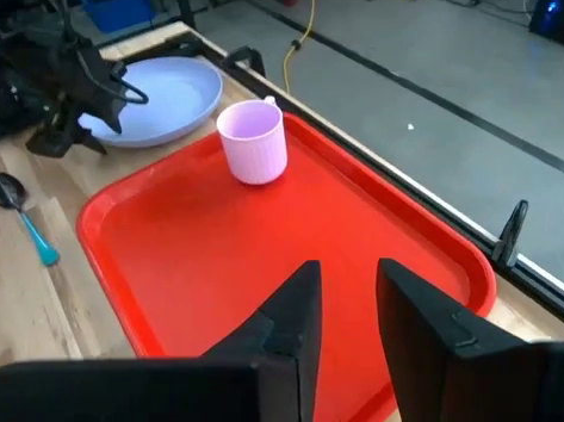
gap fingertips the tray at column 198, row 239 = 41.5 cm
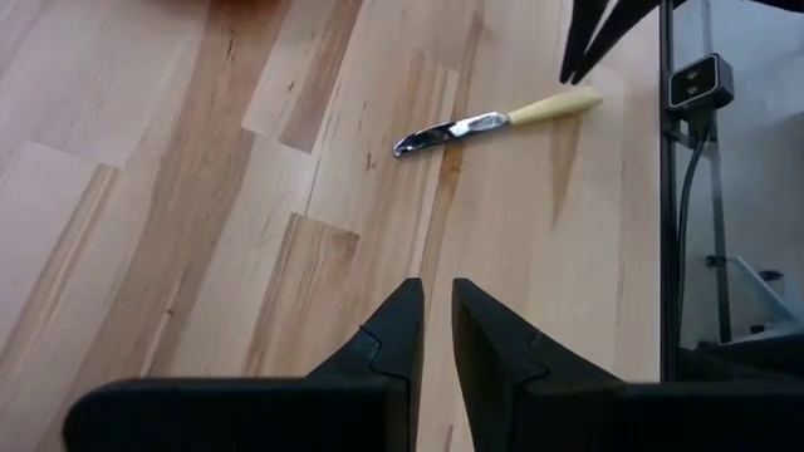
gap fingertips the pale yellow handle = 30.5 cm
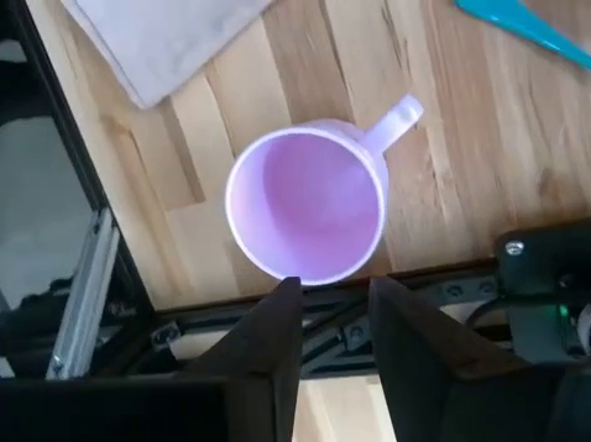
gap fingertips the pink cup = 19.1 cm
